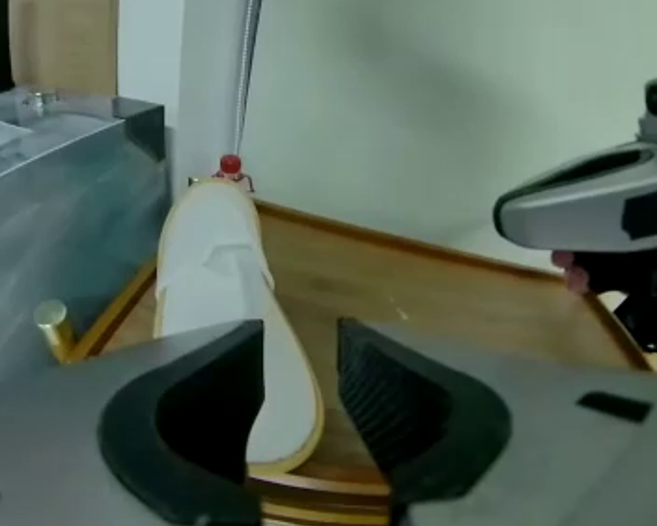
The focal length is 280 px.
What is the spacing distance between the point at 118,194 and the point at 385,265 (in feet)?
1.056

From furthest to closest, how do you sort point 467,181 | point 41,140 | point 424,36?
point 467,181, point 424,36, point 41,140

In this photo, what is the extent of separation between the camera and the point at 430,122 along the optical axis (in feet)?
1.412

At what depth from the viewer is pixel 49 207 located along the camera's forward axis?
0.477 ft

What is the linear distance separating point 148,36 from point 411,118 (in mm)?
415

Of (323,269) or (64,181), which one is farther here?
(323,269)

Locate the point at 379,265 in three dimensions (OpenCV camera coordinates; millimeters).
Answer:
(67, 5, 378)

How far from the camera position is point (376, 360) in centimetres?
8.5

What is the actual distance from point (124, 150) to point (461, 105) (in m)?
0.501

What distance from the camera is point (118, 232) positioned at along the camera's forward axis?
239mm

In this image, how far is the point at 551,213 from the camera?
0.388 feet

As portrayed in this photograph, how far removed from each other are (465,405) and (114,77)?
41.6cm

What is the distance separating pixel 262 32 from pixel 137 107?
254 mm

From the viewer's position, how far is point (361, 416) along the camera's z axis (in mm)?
97

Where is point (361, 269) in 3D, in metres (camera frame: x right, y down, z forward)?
(0.041, 0.009, 0.363)

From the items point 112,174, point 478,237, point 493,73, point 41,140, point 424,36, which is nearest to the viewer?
point 41,140

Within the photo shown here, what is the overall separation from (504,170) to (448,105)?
18.4 centimetres

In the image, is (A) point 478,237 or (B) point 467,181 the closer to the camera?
(B) point 467,181

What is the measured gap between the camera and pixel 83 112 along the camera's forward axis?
0.181 meters

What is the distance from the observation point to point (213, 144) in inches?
15.33

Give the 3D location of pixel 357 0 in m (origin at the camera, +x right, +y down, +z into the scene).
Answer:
(0.055, -0.384, 0.301)

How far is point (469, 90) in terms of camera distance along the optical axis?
39.3cm
